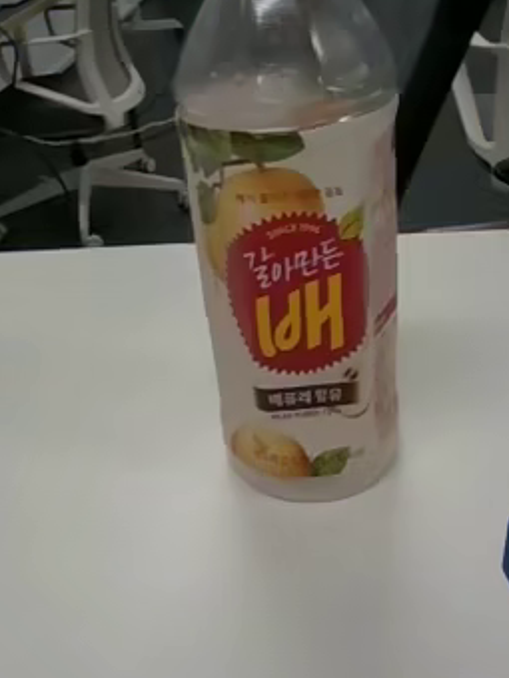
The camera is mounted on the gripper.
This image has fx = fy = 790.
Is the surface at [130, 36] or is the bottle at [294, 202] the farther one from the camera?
The surface at [130, 36] is further.
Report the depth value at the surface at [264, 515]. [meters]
Somewhere near 0.286 m.
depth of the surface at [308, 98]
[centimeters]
Around 21.2 cm.
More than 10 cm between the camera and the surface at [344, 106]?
Yes.
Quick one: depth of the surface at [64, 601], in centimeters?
It's 26.0 cm away.
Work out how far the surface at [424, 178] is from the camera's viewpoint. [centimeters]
The surface at [424, 178] sits about 263.1 cm away.
